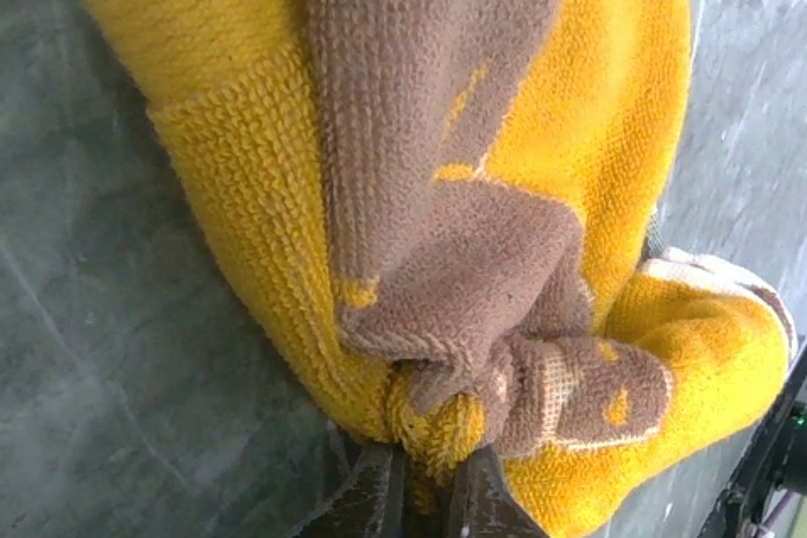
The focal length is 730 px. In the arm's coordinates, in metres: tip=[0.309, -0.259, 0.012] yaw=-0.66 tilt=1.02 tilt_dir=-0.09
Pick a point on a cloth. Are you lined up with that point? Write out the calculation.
Cloth: pixel (417, 98)
Where the gripper would land, going straight down: (394, 425)
Gap right in the image ≈ -0.024 m (as if seen from straight overhead; perspective puts the point's pixel right of the landing spot)
Gap up in the image ≈ 0.068 m
Image right, in the arm's axes = (cos(yaw), sin(yaw)) = (cos(-0.66), sin(-0.66)) = (0.790, -0.613)
Image up, in the arm's axes = (-sin(yaw), cos(yaw)) = (0.613, 0.790)
Move = gap right * image right + gap up * image up = -0.024 * (0.790, -0.613) + 0.068 * (0.613, 0.790) = (0.023, 0.068) m
Target = tip + move = (0.309, -0.259) + (0.023, 0.068) = (0.332, -0.191) m
Distance to move = sqrt(0.023^2 + 0.068^2) = 0.072 m
Lined up (within 0.02 m)? 0.072 >= 0.02, so no
